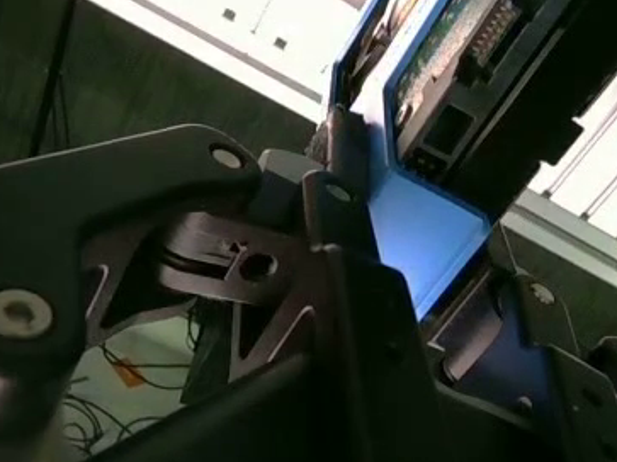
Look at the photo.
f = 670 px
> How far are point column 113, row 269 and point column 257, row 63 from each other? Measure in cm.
about 41.7 centimeters
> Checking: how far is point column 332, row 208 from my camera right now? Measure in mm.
about 111 millimeters
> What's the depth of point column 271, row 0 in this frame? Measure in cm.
about 46.7 centimeters
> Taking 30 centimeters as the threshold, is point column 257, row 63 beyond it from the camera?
yes
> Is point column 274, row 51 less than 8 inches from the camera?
no
